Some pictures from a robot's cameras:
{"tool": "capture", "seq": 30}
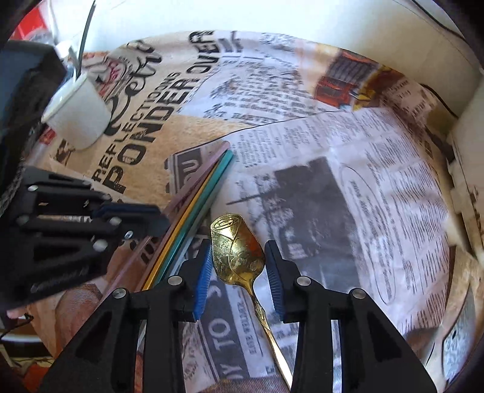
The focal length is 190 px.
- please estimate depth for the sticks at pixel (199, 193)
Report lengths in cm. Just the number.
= 14.8
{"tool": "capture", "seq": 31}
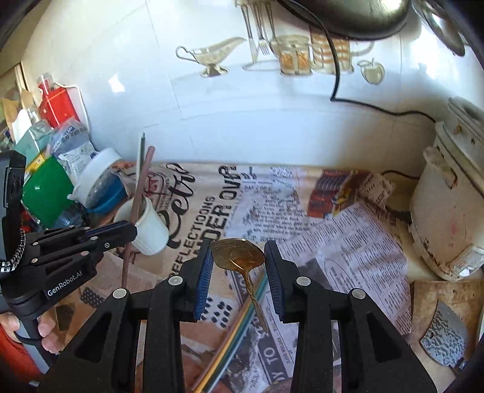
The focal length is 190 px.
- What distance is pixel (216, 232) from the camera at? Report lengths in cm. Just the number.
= 36.3
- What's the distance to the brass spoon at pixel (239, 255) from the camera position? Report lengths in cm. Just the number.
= 12.0
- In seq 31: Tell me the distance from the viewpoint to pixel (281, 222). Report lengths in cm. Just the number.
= 34.9
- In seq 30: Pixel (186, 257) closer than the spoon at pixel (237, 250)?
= no
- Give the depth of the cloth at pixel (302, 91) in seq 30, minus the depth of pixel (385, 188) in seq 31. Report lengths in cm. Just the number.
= -7.9
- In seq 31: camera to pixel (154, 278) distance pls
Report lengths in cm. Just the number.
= 31.2
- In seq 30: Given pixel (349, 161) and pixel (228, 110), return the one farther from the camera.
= pixel (228, 110)
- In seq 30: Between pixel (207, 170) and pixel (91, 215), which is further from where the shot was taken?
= pixel (207, 170)
